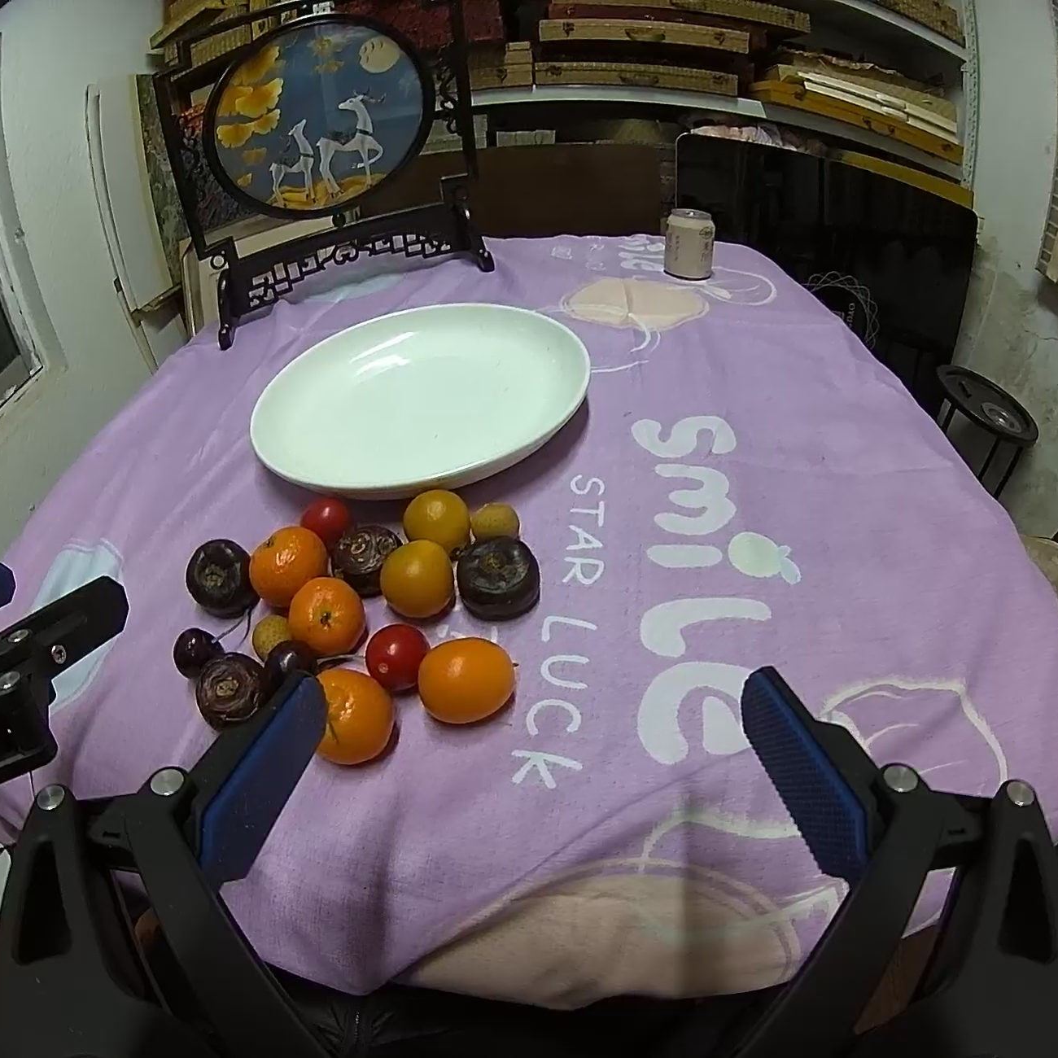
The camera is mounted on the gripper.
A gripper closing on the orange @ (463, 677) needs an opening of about 1.5 inches.
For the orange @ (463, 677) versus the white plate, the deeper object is the white plate.
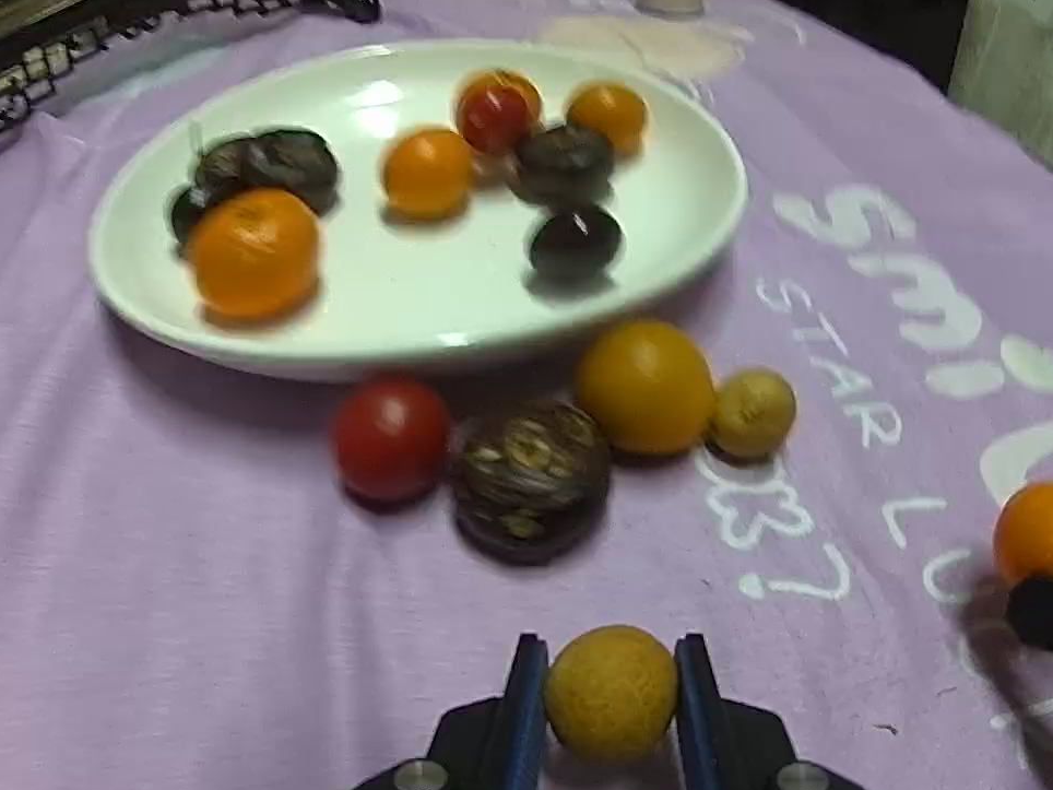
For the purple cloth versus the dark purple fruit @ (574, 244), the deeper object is the dark purple fruit.
